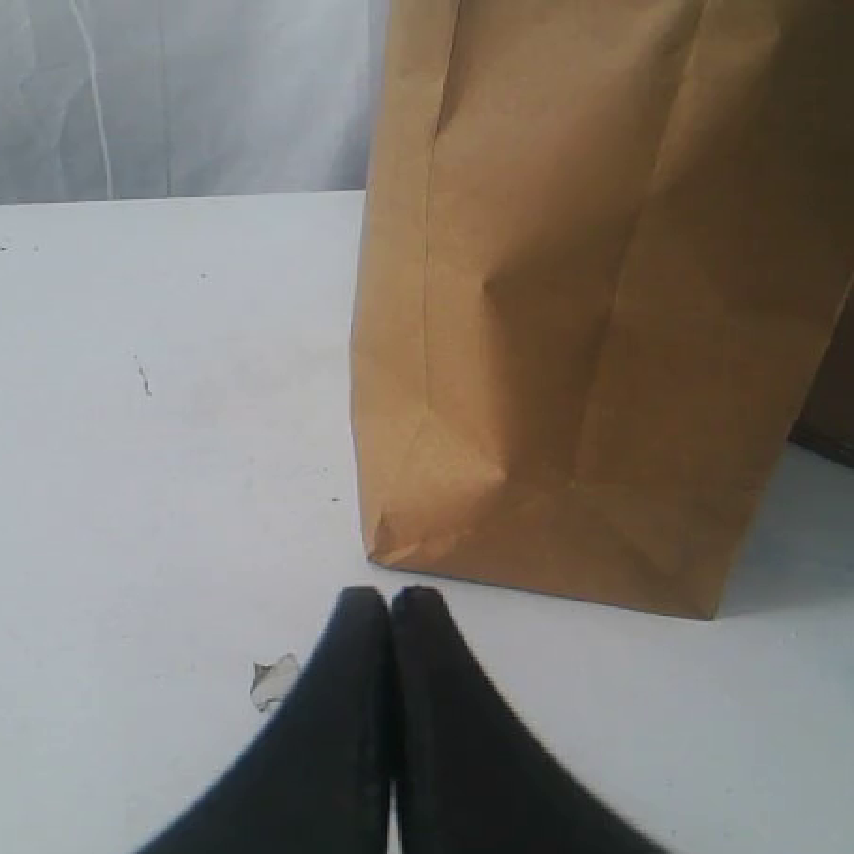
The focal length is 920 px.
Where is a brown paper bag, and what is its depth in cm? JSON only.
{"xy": [625, 192], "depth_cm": 27.1}
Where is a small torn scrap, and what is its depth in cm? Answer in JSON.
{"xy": [267, 686], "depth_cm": 32.7}
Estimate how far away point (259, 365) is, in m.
0.518
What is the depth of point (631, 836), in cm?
6.7
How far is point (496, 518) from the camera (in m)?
0.347
